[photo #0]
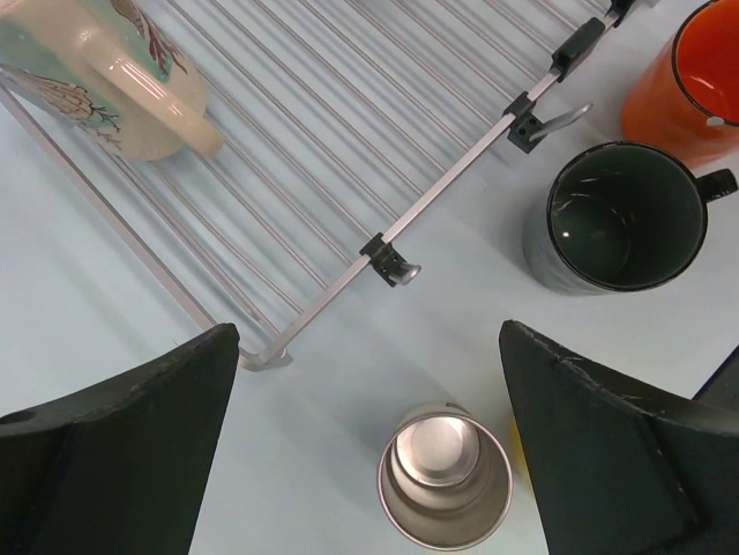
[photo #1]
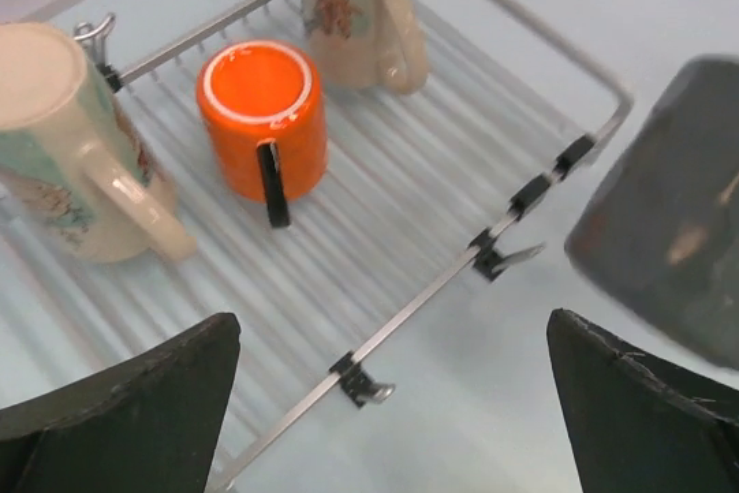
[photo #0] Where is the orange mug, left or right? right
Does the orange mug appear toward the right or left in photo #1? left
